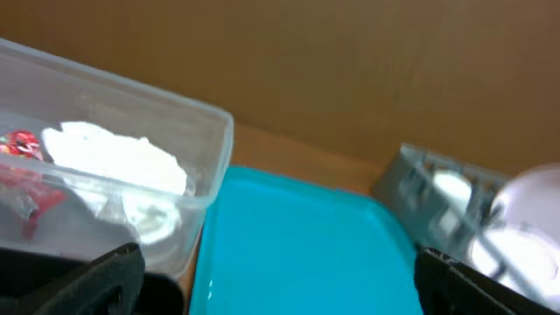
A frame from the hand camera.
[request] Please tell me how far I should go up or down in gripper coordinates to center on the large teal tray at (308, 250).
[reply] The gripper's vertical error to the large teal tray at (308, 250), expressed in its own frame, is 0.186 metres down.
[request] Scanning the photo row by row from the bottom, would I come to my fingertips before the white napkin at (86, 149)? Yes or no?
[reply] Yes.
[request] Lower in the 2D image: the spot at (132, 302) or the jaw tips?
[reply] In the 2D image, the spot at (132, 302) appears lower than the jaw tips.
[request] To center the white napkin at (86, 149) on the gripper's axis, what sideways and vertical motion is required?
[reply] To center the white napkin at (86, 149) on the tool axis, the gripper moves 0.201 metres to the left and 0.047 metres down.
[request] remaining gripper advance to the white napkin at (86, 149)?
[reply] 0.194 metres.
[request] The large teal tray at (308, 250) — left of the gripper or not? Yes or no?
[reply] No
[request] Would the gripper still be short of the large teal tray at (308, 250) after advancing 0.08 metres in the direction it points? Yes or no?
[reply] Yes
